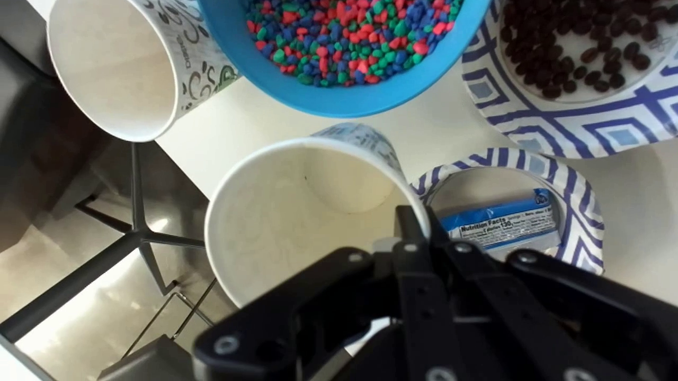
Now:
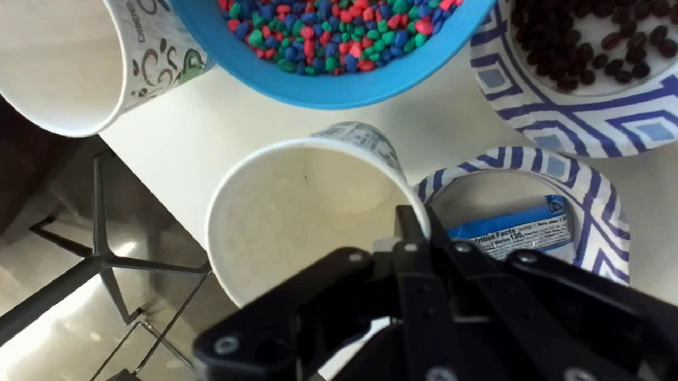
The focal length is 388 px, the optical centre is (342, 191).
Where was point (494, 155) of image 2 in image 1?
[484, 155]
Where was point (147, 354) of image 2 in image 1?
[183, 322]
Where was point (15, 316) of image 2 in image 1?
[67, 285]
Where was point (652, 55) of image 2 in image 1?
[627, 68]
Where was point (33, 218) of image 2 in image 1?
[77, 196]
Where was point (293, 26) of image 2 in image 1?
[310, 46]
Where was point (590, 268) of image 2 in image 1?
[572, 254]
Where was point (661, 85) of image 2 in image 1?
[634, 95]
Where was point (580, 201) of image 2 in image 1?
[562, 195]
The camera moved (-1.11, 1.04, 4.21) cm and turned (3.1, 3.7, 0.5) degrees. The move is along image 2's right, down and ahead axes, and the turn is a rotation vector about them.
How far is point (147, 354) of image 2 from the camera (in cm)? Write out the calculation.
In image 1: (183, 322)
Lens distortion: small
With the camera's turn undone = (183, 322) rotated by (-3.1, -3.7, -0.5) degrees = (151, 352)
Parallax in x = 151 - 147 = 4 px, too small to triangulate
Depth ~ 161.1 cm
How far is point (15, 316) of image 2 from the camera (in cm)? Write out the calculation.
In image 1: (67, 285)
Lens distortion: small
With the camera's turn undone = (67, 285) rotated by (-3.1, -3.7, -0.5) degrees = (24, 316)
Parallax in x = 24 - 15 = 9 px, too small to triangulate
Depth ~ 104.4 cm
